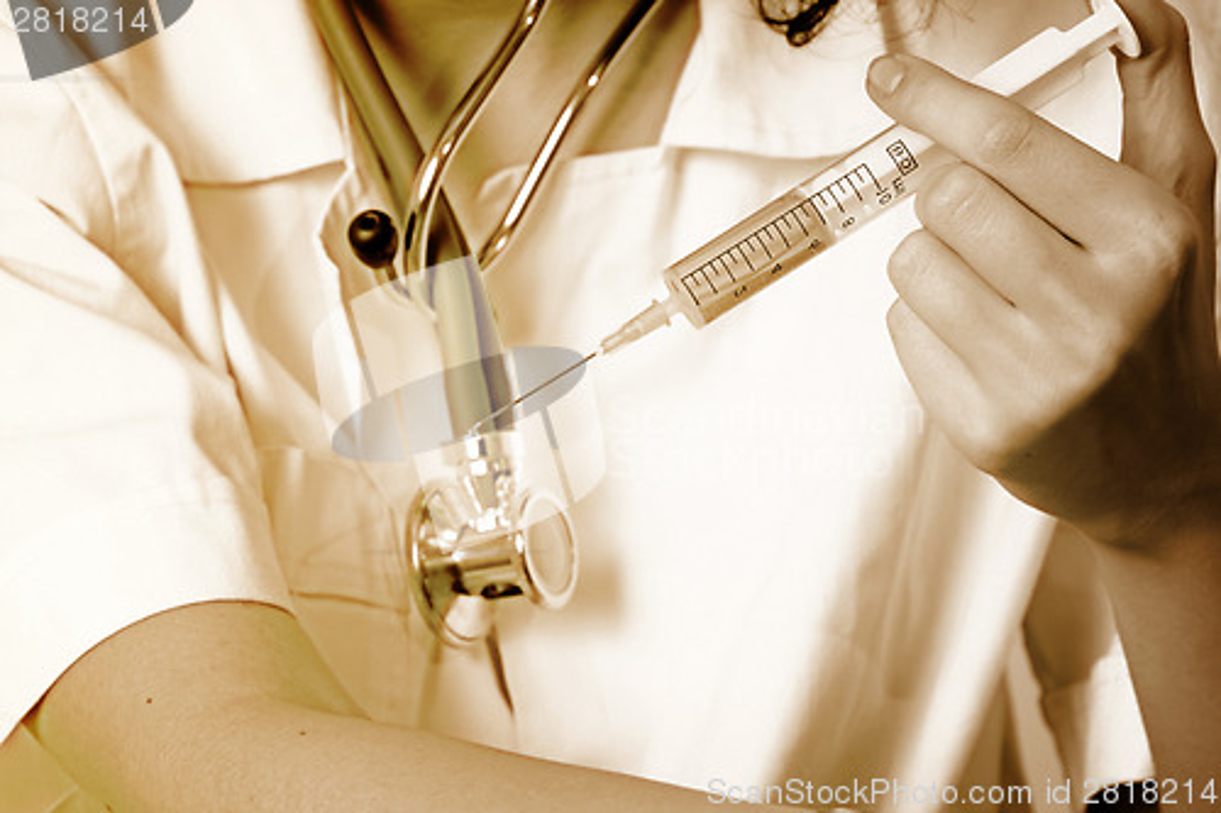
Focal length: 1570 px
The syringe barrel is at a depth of 40.0 cm.
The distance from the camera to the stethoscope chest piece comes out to 38.6 cm.
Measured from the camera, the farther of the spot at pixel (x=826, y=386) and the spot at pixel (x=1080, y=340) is the spot at pixel (x=826, y=386).
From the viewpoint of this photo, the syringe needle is 40.1 cm away.
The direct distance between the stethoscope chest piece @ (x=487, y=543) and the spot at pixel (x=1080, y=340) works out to 15.1 cm.
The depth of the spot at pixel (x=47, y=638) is 34.1 cm.
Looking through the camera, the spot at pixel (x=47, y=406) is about 35.3 cm away.
